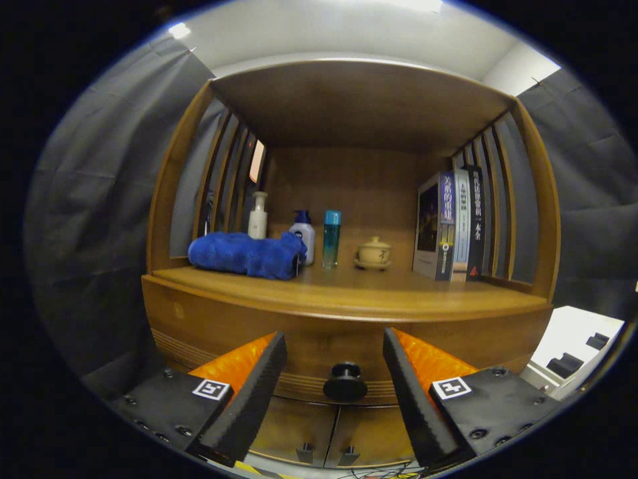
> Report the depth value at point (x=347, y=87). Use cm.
31.7 centimetres.
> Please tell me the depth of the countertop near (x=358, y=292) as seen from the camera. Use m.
0.279 metres.
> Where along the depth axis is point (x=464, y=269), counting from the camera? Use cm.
36.7 centimetres.
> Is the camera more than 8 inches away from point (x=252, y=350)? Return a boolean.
False
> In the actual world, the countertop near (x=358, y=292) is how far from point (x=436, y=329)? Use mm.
120 millimetres.
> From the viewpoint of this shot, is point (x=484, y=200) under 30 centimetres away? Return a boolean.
False
